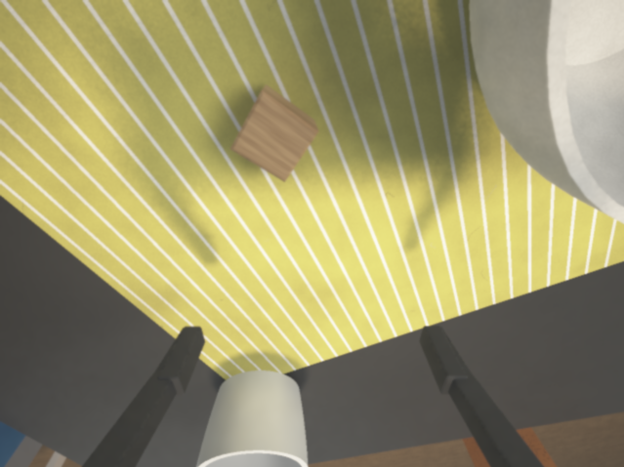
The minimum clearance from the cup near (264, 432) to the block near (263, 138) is 6.8 inches.
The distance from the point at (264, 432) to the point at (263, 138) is 7.5 inches.
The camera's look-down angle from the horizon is 57 deg.
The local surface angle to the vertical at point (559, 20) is 90 deg.
